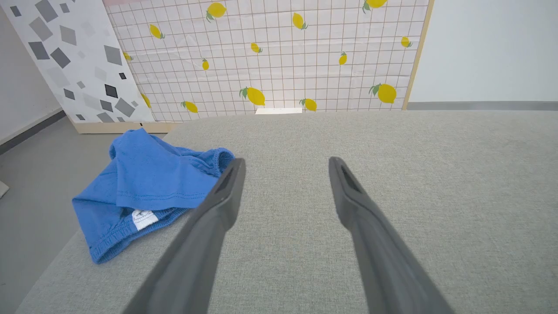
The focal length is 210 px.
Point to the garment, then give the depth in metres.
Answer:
(153, 183), 0.268 metres

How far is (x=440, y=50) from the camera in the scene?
3.155 ft

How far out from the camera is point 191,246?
0.062 m

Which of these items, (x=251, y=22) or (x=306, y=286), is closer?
(x=306, y=286)

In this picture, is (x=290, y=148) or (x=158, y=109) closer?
(x=290, y=148)

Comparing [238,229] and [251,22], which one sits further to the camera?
[251,22]

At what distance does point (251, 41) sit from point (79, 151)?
1.115 metres

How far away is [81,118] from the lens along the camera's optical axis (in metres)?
1.170

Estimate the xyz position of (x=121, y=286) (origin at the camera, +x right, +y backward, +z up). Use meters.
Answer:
(-0.163, -0.212, -0.145)

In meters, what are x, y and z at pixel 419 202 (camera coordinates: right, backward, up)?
(0.174, -0.255, -0.066)

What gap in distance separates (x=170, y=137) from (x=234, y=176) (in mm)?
437

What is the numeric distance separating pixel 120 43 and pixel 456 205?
1226mm

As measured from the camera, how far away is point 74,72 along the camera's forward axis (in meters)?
0.999

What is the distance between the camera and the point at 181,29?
2.767 feet

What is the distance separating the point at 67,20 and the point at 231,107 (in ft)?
2.558

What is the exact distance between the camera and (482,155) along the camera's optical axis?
0.314 metres

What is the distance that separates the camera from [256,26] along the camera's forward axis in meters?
0.819

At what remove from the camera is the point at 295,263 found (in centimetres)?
21.6
